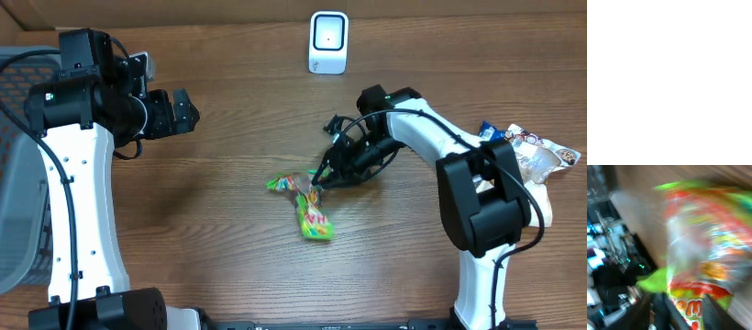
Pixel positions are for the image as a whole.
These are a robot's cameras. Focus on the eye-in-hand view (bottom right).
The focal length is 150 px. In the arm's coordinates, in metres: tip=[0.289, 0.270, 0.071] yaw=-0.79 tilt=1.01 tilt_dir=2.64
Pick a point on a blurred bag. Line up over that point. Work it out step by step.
Blurred bag: at (727, 243)
Spot straight below the gripper: (724, 272)
Gap right in the picture ≈ -0.005 m (measured parallel to the ground, though from here the point appears right of the landing spot)
Gap up in the picture ≈ 0.025 m
Picture right, in the arm's axes = (cos(yaw), sin(yaw)) = (cos(-0.79), sin(-0.79)) = (0.704, -0.710)
Picture up, in the arm's axes = (-sin(yaw), cos(yaw)) = (0.710, 0.704)
Move = gap right * picture right + gap up * picture up = -0.005 * (0.704, -0.710) + 0.025 * (0.710, 0.704) = (0.014, 0.021) m
Goal = tip + move = (0.289, 0.270) + (0.014, 0.021) = (0.303, 0.291) m
Length of the move = sqrt(0.014^2 + 0.021^2) = 0.025 m
Lined up before the move (within 0.02 m)? 0.025 >= 0.02, so no
